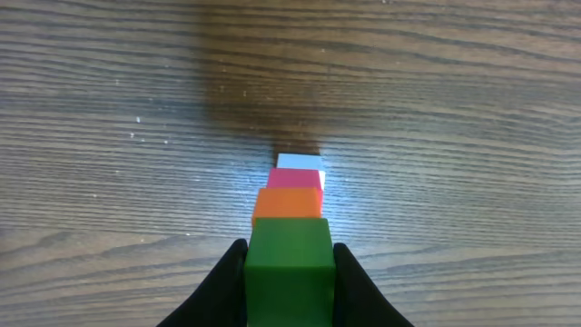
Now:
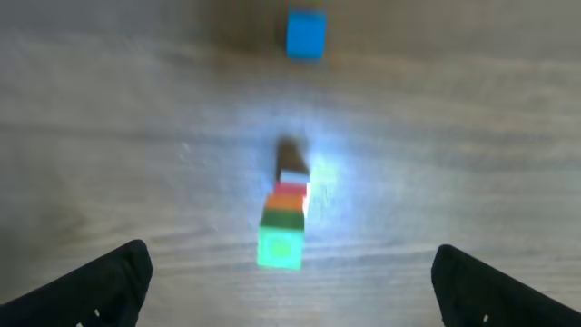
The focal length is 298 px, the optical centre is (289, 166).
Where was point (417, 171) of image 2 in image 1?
[477, 147]
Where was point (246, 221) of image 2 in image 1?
[233, 224]
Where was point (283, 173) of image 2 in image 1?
[285, 154]
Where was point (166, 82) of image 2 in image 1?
[99, 17]
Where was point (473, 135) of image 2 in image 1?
[564, 92]
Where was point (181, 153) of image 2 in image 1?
[132, 129]
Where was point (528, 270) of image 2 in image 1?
out of view
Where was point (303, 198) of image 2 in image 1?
[321, 193]
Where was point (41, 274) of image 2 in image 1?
out of view
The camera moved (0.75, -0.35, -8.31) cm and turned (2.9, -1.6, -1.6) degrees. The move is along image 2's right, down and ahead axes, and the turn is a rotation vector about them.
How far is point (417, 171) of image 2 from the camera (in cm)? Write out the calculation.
Match in image 1: (477, 147)
Lens distortion: small
With the camera's turn undone = (477, 147) rotated by (-2.9, 1.6, 1.6) degrees = (489, 167)
Shift in x = 489 − 417 = 72 px
Pixels from centre = 489 − 289 = 200 px
Depth = (focal length × move right − pixels from centre × move ahead) ÷ shift = (298 × 0.75 − 200 × (-8.31)) ÷ 72 = (223.5 − (-1662)) ÷ 72 = 1885.5 ÷ 72 = 26.2 cm
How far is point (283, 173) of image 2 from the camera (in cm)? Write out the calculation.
Match in image 1: (285, 154)
Lens distortion: small
With the camera's turn undone = (285, 154) rotated by (-2.9, 1.6, 1.6) degrees = (293, 169)
Shift in x = 293 − 283 = 10 px
Pixels from centre = 293 − 289 = 4 px
Depth = (focal length × move right − pixels from centre × move ahead) ÷ shift = (298 × 0.75 − 4 × (-8.31)) ÷ 10 = (223.5 − (-33.24)) ÷ 10 = 256.74 ÷ 10 = 25.7 cm
